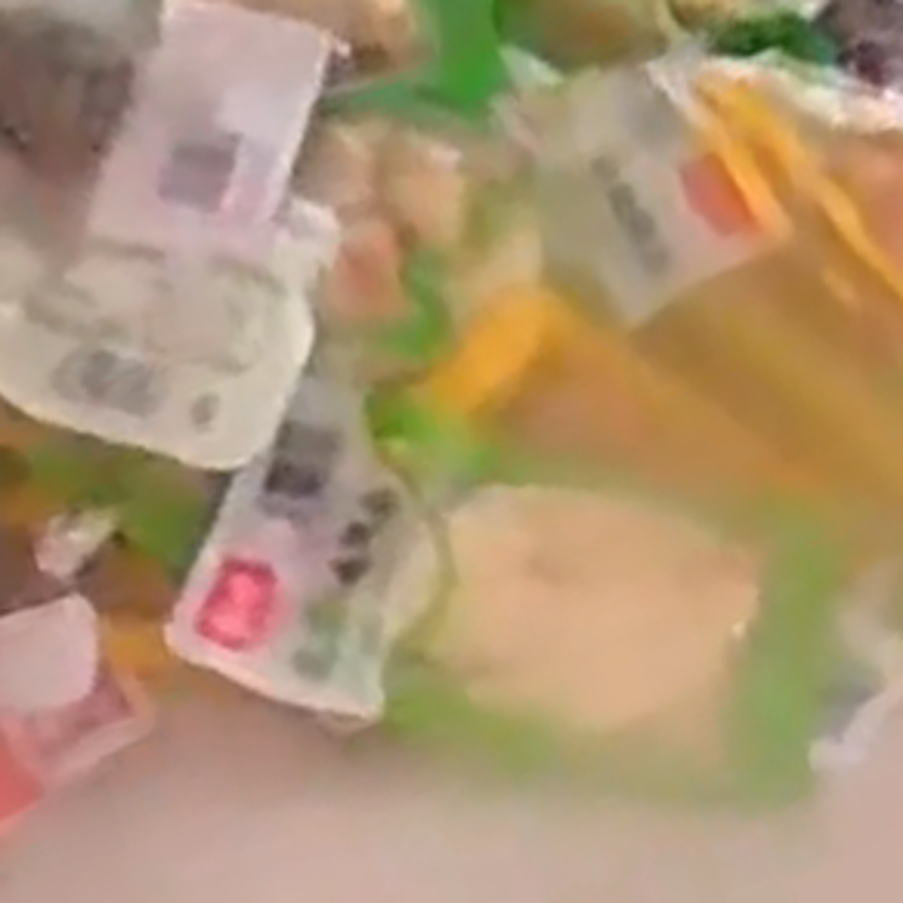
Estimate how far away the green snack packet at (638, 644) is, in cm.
52.6
